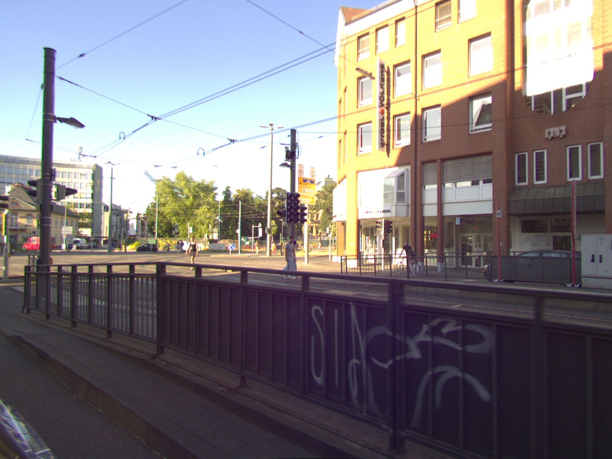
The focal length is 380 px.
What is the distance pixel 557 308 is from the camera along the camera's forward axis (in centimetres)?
868

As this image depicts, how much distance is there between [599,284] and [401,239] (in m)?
22.1

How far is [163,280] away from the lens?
16749 mm

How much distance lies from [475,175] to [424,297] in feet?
42.4

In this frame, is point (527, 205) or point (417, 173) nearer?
point (527, 205)

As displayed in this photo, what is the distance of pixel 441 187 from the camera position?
22578 millimetres

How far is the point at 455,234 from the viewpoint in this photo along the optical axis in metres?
25.0

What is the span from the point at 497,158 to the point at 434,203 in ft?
14.0

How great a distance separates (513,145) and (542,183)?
4.60 metres

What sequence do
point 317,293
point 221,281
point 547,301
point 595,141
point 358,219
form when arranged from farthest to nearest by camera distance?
point 358,219, point 595,141, point 221,281, point 317,293, point 547,301

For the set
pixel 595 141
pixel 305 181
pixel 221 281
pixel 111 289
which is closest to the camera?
pixel 111 289

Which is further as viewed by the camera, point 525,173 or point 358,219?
point 358,219

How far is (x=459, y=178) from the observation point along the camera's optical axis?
71.9 feet

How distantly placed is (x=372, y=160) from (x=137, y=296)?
18.5 meters

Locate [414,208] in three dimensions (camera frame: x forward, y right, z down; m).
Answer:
(23.45, 6.73, -1.26)

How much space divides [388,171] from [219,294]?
54.7ft

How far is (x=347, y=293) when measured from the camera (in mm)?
11844

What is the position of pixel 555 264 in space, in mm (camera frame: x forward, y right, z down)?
(10672, 7090, 958)

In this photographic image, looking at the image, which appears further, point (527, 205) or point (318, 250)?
point (318, 250)

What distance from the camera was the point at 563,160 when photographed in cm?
1910

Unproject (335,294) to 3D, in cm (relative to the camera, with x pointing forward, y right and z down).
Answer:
(1167, 91, 193)

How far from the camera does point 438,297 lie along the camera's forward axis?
10668 mm

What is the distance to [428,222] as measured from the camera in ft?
87.6
